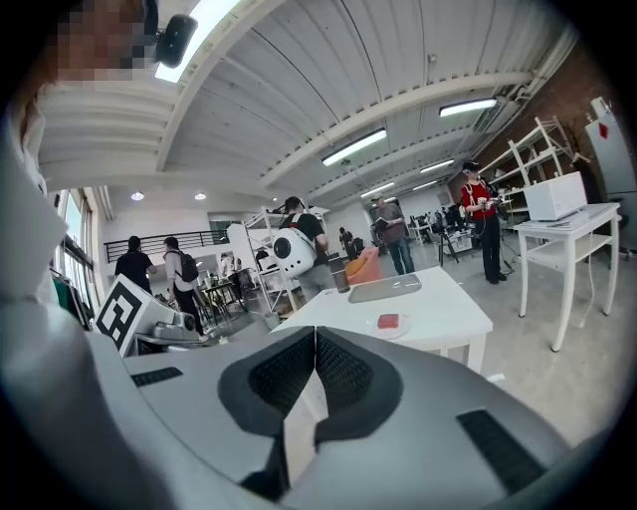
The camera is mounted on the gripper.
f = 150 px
- If I'm looking through this camera, how far away is the plate at (376, 329)?
1: 2.5 feet 2: 1.4 feet
- 2
- Need depth of the spot at (227, 180) from the camera.
1: 8.0 feet 2: 15.2 feet 3: 4.2 feet
- 1
- How far away from the viewer does the spot at (449, 241) sit?
1: 1.9 feet 2: 1.0 feet 3: 3.9 feet 4: 7.6 feet
- 4
- What is the distance between the spot at (384, 170) and the plate at (376, 329), measured point to point?
1: 3.7 feet 2: 36.2 feet 3: 7.9 feet 4: 16.9 feet
- 4
- Distance of the spot at (413, 298) from camera < 3 feet?
1: Yes 2: No
- 1
- Which lies at the greater depth: the spot at (384, 170) or the spot at (215, 180)?
1: the spot at (215, 180) 2: the spot at (384, 170)
- 2
